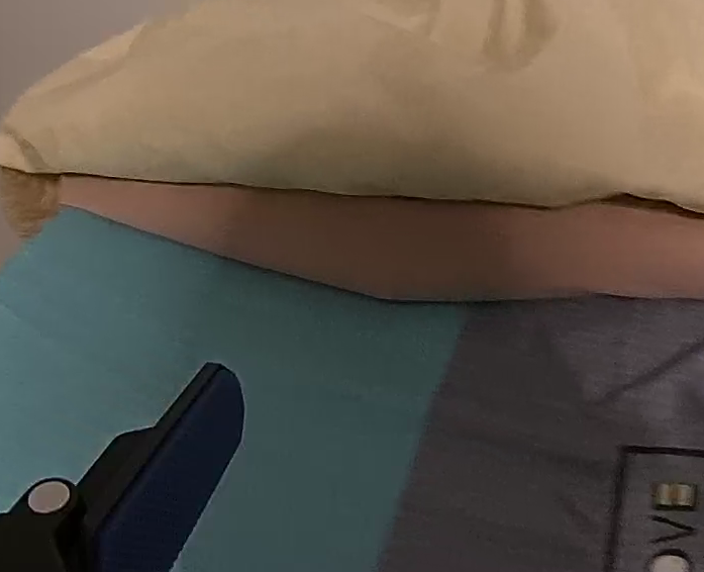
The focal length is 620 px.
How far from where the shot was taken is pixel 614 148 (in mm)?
209

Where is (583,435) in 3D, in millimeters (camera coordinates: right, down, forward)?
(71, 50, 185)

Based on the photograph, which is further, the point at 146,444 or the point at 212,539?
the point at 212,539

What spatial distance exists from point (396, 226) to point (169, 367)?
103 millimetres

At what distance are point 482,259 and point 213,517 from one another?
5.16 inches

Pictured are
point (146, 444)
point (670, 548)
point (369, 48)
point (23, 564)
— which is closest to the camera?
point (23, 564)

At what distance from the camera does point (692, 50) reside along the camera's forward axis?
0.710ft

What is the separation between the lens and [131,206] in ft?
0.948

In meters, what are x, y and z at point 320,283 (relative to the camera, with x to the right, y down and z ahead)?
(-0.013, -0.001, 0.250)

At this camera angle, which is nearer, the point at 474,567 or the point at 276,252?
the point at 474,567

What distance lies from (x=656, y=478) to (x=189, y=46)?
267 millimetres

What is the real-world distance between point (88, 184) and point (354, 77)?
15.5 centimetres

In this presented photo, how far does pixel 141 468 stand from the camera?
0.276 feet

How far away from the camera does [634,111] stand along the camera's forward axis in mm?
211

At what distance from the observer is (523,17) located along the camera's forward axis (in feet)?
0.776

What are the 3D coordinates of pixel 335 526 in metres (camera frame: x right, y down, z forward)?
(-0.007, 0.073, 0.179)

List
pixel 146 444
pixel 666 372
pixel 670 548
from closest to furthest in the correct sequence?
pixel 146 444 < pixel 670 548 < pixel 666 372

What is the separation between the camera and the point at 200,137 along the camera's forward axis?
0.276 m

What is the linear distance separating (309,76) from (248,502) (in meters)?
0.170

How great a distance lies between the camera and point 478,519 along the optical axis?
0.173 m

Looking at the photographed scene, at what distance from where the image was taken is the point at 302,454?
7.81 inches

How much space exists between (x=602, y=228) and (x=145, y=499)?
183 millimetres
